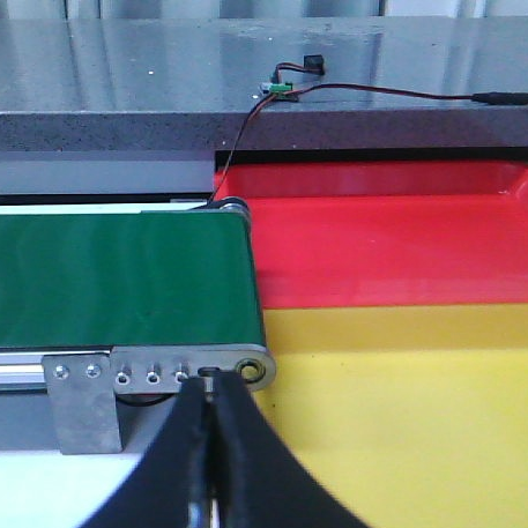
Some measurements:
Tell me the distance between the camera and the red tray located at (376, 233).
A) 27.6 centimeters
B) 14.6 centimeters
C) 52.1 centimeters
C) 52.1 centimeters
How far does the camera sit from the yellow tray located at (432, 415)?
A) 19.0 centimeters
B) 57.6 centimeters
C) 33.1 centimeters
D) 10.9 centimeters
C) 33.1 centimeters
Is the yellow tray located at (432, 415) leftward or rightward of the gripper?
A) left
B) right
B) right
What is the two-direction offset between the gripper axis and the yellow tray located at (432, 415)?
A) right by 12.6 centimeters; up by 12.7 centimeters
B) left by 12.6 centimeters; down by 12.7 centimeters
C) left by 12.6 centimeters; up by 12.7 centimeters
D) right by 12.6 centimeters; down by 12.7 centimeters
D) right by 12.6 centimeters; down by 12.7 centimeters
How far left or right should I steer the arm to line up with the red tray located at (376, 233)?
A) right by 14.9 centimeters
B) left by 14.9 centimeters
A) right by 14.9 centimeters
